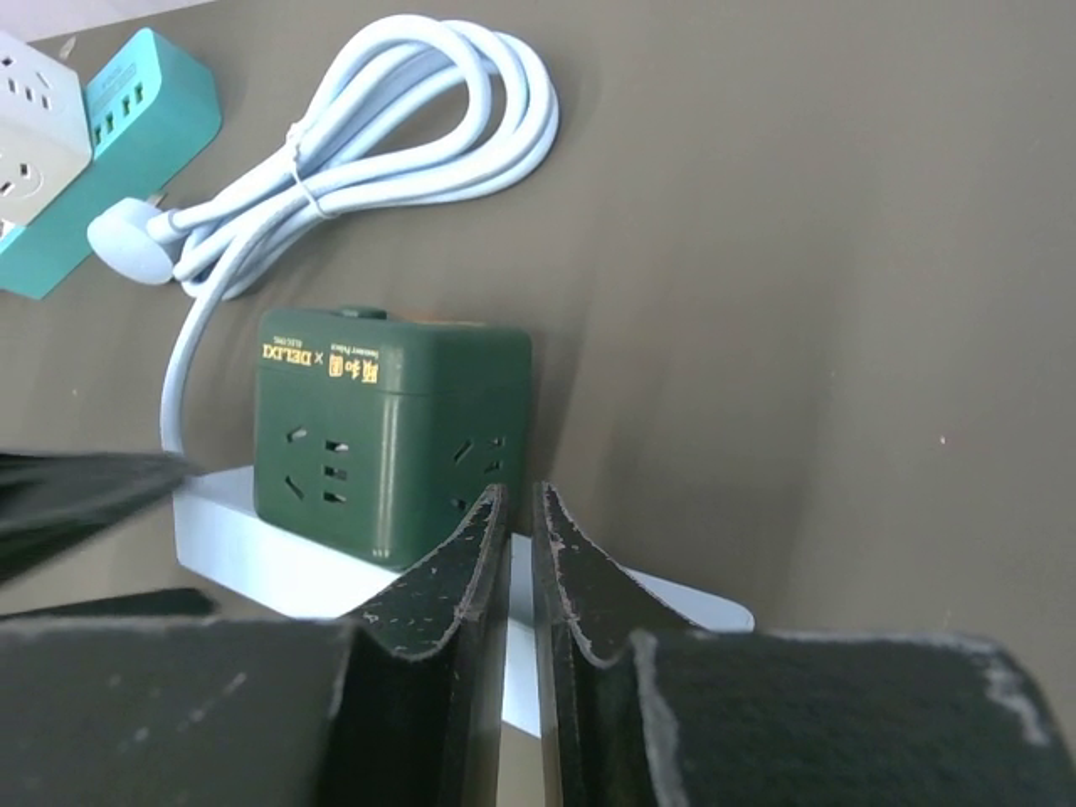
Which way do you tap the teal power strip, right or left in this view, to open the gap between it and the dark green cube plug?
Left
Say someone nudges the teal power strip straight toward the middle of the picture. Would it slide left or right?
Right
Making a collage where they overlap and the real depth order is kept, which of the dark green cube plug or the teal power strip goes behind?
The teal power strip
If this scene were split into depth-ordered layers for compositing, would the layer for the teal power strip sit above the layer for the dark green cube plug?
No
